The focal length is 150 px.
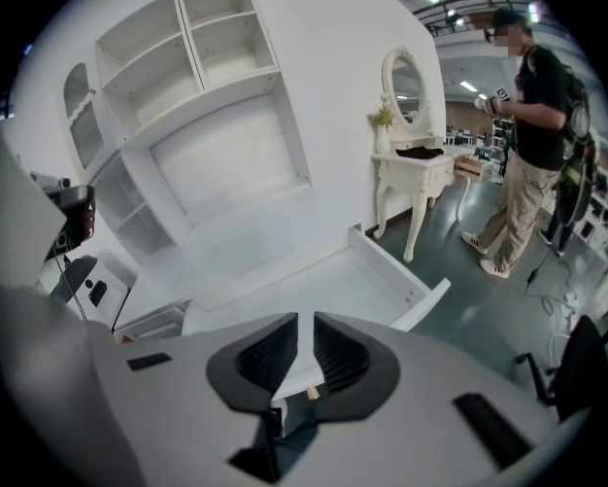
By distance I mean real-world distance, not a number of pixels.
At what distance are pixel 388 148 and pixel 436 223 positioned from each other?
3.537 ft

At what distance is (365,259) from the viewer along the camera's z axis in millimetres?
427

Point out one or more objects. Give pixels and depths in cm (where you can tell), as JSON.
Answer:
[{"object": "white dressing table", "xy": [414, 165], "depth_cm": 68.8}, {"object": "plain white wall", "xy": [324, 57]}, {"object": "oval mirror", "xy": [406, 80]}]

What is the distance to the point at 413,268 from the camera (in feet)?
3.382

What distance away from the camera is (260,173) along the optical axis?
2.523ft

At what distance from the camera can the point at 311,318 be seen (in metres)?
0.360

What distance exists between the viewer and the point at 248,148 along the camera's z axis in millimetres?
672

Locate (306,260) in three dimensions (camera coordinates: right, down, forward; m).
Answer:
(0.008, 0.052, 0.462)

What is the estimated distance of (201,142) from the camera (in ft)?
1.859

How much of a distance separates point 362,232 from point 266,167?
65.0cm

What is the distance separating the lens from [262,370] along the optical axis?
66 mm

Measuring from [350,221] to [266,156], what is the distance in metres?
0.631

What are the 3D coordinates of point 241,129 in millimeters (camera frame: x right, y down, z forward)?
(-322, -583, 608)

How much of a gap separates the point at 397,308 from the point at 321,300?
19.8 centimetres

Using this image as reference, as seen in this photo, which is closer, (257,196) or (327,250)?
(327,250)

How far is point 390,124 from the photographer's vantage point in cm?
75.4

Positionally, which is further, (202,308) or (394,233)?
(394,233)

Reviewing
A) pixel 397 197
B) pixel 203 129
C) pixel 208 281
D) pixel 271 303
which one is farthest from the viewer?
pixel 397 197
